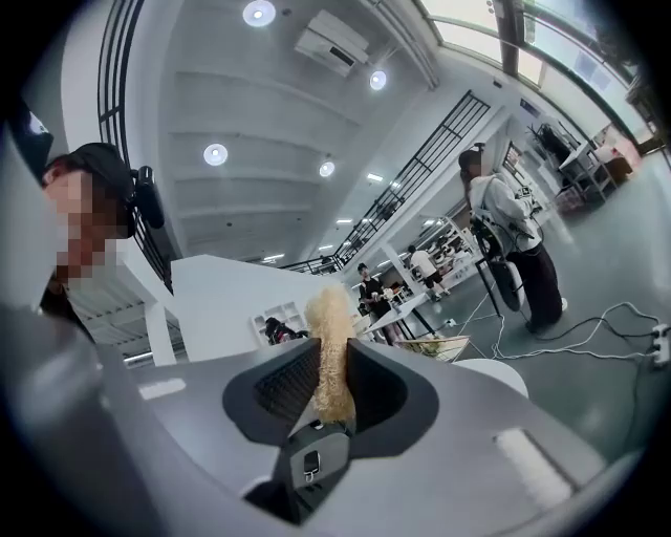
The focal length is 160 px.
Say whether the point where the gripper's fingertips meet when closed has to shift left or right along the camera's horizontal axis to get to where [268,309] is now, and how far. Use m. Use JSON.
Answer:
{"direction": "left", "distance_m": 1.343}

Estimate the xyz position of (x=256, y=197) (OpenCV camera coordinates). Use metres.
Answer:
(-2.644, -2.120, 4.760)

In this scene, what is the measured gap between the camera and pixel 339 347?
0.103m

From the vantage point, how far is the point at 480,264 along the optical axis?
1.436 m

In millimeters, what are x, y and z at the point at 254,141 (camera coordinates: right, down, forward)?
(-2197, -3247, 3390)

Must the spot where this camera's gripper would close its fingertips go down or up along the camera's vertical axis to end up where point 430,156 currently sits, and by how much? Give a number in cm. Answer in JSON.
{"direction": "up", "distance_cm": 283.4}

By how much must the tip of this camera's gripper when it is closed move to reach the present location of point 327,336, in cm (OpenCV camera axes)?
(0.1, 0.1, 0.1)

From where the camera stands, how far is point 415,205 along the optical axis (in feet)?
13.254

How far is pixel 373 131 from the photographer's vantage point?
159.33 inches

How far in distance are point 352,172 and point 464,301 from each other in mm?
4990

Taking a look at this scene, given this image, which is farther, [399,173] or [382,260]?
[382,260]

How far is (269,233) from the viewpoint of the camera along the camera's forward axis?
6226 millimetres

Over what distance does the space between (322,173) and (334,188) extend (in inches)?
52.72

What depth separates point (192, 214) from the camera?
387.1cm

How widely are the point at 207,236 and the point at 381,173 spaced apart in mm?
6692

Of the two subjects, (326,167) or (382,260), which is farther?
(382,260)

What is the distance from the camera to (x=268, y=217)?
562.4 cm

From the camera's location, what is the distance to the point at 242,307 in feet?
8.971

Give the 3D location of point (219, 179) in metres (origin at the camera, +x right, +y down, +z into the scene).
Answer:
(-3.350, -2.351, 3.676)

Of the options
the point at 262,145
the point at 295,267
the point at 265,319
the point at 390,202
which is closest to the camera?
the point at 265,319

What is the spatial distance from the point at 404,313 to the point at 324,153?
17.283 feet

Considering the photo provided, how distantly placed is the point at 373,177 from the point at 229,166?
4751 millimetres

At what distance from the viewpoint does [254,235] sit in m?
5.891

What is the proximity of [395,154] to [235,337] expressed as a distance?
631.0cm

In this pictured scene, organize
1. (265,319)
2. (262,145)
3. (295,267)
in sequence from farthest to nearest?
(295,267), (262,145), (265,319)

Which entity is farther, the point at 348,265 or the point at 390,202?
the point at 348,265

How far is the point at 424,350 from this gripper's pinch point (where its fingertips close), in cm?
123.9
